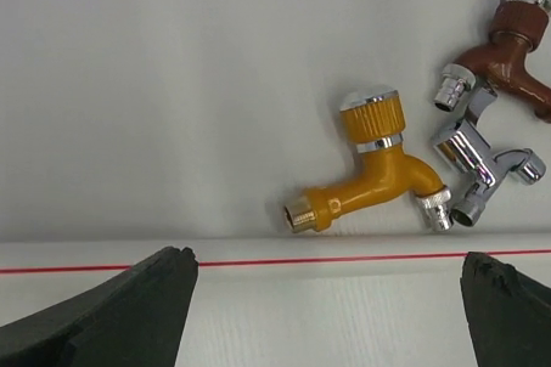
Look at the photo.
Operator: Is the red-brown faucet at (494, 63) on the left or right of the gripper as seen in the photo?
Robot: right
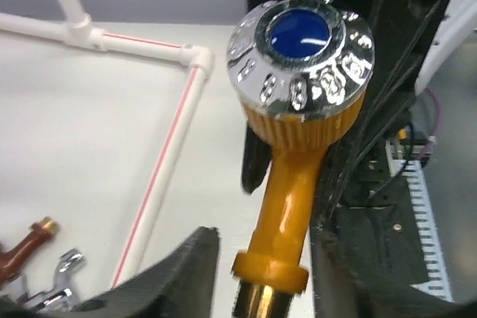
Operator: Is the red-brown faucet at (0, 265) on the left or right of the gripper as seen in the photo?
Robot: left
